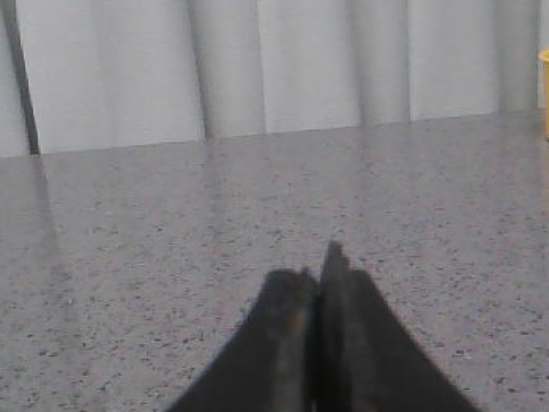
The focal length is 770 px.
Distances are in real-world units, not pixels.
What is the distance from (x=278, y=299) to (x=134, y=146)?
0.626 meters

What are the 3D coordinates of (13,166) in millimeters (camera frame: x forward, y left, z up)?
(697, 229, 36)

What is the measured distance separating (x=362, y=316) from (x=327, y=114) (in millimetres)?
613

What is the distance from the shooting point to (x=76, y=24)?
26.55 inches

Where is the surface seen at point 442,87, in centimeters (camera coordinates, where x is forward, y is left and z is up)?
(69.6, -15.4, 10.8)

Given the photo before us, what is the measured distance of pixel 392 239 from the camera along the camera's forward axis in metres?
0.449

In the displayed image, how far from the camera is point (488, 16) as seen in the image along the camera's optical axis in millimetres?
675

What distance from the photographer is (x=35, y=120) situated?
714mm

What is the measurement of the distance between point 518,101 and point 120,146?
373 mm

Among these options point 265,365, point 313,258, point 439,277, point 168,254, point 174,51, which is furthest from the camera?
point 174,51

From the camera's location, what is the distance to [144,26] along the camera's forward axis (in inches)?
26.55

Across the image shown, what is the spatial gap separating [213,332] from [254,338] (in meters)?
0.275

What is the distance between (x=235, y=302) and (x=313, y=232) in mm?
94

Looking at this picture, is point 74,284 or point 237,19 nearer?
point 74,284

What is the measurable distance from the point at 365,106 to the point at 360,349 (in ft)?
2.088

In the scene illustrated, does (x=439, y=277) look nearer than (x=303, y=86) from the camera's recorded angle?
Yes

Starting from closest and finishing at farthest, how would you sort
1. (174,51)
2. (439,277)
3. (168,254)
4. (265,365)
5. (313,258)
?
1. (265,365)
2. (439,277)
3. (313,258)
4. (168,254)
5. (174,51)

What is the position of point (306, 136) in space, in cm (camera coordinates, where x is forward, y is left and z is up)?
(69.6, -2.9, 6.3)

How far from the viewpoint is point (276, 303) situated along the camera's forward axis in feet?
0.349

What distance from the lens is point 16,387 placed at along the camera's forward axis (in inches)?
13.50

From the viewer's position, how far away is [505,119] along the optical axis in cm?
68.3

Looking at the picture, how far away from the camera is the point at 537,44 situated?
69.5cm
